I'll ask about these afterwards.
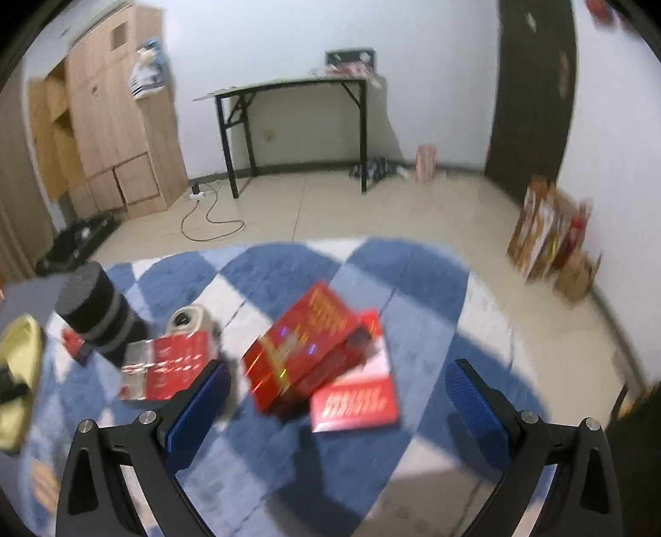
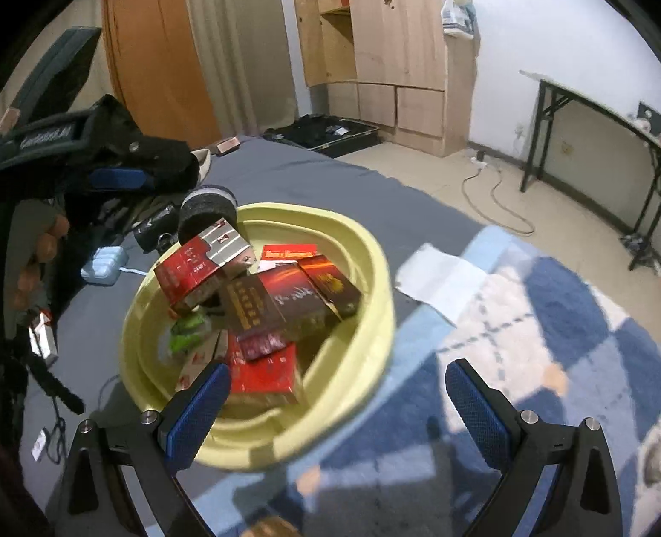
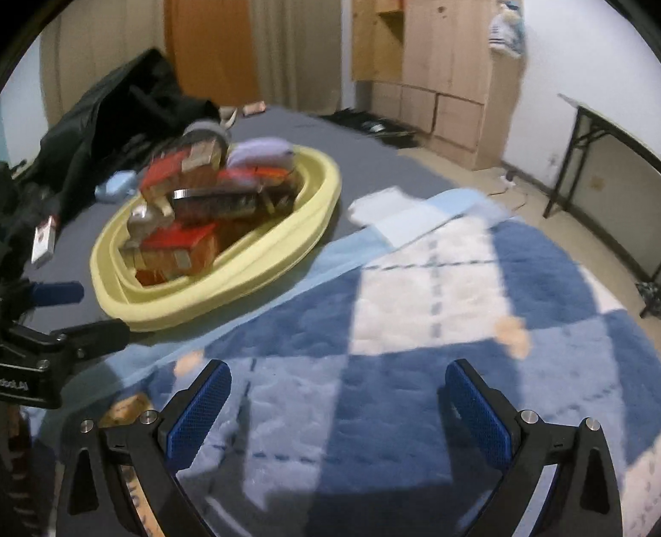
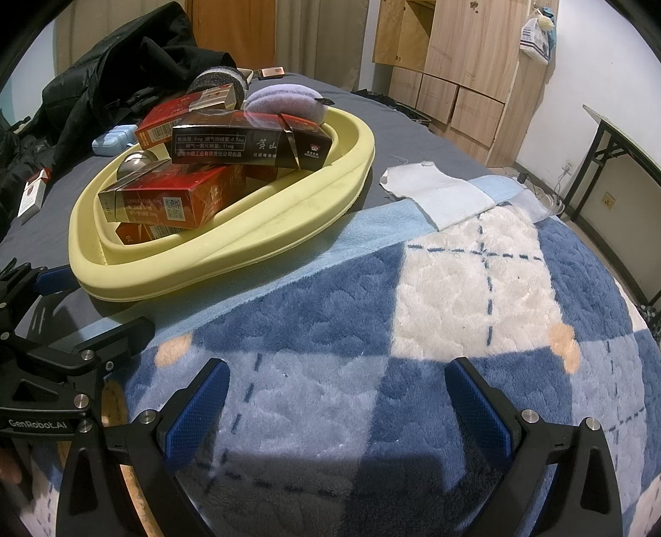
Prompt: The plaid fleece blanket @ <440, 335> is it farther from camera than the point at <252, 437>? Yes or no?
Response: Yes

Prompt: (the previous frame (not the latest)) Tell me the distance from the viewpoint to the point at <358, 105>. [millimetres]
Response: 2074 mm

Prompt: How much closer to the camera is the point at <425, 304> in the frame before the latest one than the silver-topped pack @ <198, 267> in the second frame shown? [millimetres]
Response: 28 mm

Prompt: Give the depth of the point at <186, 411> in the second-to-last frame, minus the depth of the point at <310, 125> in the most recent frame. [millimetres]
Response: -80 mm

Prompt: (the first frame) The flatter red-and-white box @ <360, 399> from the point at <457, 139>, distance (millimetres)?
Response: 2120 mm

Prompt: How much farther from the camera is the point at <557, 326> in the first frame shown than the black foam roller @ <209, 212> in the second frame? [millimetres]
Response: 528 mm

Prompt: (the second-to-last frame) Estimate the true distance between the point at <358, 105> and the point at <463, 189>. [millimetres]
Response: 2303 mm

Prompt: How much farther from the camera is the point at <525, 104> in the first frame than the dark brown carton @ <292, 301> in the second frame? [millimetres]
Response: 956 mm

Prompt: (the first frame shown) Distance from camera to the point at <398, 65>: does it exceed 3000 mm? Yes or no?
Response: No

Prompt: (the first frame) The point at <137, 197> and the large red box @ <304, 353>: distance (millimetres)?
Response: 2030 mm

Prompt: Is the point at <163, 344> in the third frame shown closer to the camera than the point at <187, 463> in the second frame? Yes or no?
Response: No

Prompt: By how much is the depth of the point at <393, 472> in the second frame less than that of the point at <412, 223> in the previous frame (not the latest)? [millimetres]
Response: 95 mm

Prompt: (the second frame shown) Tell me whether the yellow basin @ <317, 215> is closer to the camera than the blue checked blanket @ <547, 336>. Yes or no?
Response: No

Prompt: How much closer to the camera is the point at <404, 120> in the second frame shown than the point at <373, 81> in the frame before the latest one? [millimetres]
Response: 249 mm

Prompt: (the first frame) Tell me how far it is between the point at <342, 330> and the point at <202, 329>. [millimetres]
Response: 141 mm

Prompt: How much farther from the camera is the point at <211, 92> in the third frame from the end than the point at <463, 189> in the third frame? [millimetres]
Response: 1197 mm

